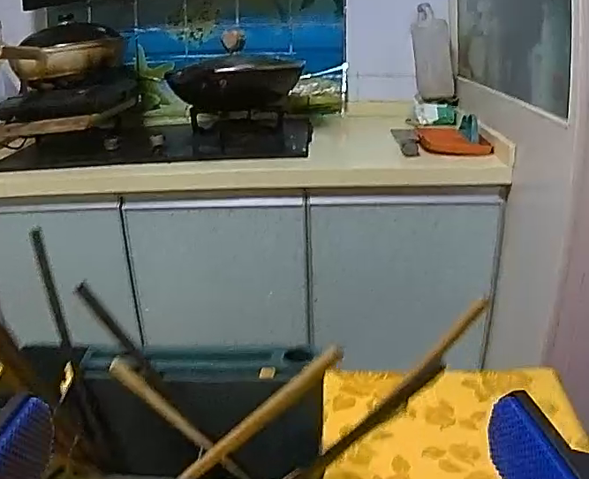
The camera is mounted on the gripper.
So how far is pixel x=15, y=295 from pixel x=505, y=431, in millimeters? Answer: 1226
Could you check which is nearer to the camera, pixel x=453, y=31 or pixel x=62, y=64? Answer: pixel x=62, y=64
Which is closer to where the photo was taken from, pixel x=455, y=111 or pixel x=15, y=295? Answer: pixel x=15, y=295
